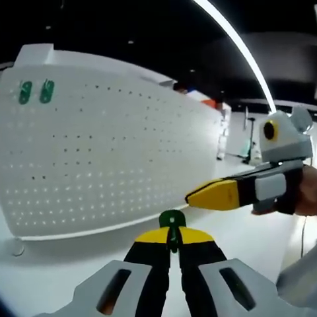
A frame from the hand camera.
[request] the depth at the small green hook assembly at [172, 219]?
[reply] Maybe 12.0 cm.
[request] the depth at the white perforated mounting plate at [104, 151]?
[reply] Maybe 27.9 cm.
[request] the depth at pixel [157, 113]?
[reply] Maybe 33.8 cm.
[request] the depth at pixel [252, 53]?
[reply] Maybe 163.6 cm.
